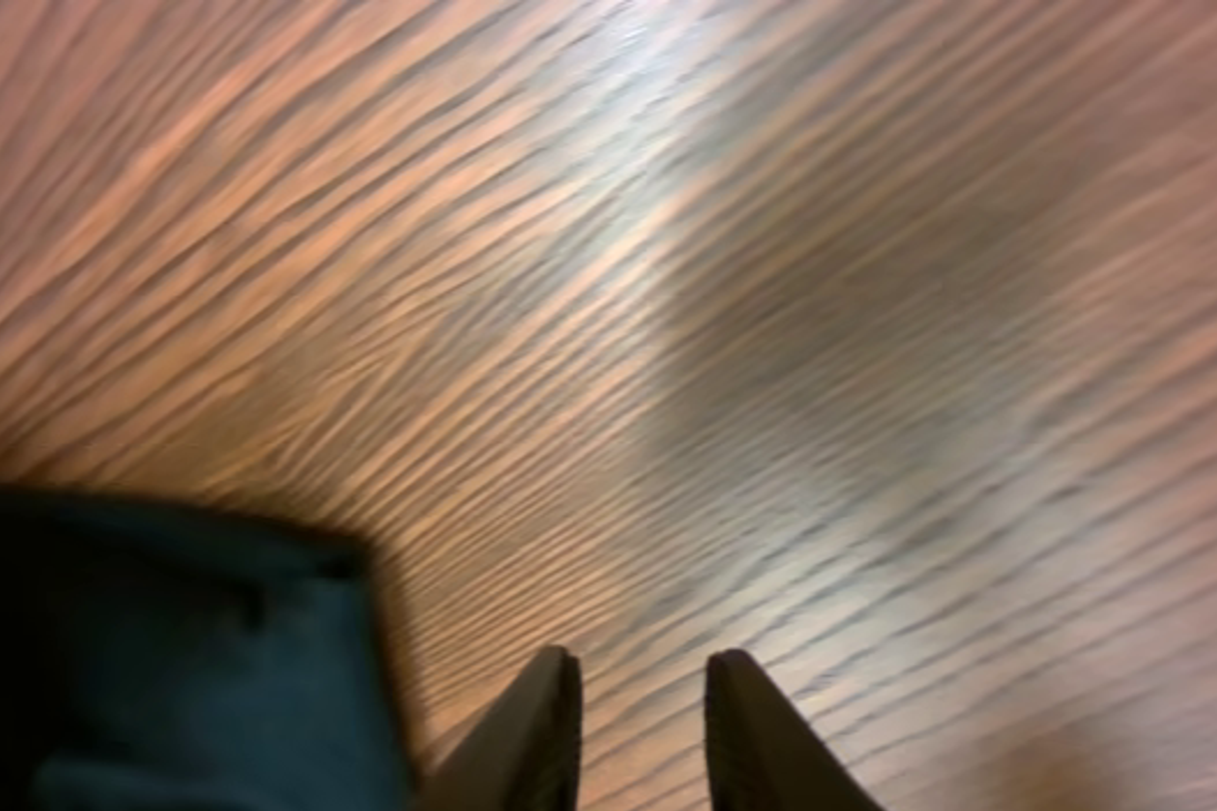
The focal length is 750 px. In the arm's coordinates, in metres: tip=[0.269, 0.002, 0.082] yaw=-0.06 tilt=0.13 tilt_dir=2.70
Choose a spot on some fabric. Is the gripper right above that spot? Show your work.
Fabric: at (146, 696)
Where the gripper would land: (687, 418)
Gap right in the picture ≈ -0.173 m
Gap up in the picture ≈ -0.109 m
Picture right, in the arm's axes = (cos(yaw), sin(yaw)) = (cos(-0.06), sin(-0.06)) = (0.998, -0.060)
Picture up, in the arm's axes = (-sin(yaw), cos(yaw)) = (0.060, 0.998)
Move = gap right * picture right + gap up * picture up = -0.173 * (0.998, -0.060) + (-0.109) * (0.060, 0.998) = (-0.179, -0.098) m
Goal = tip + move = (0.269, 0.002) + (-0.179, -0.098) = (0.090, -0.096) m
Distance to move = sqrt((-0.179)^2 + (-0.098)^2) = 0.204 m
Lined up (within 0.02 m)? 0.204 >= 0.02, so no
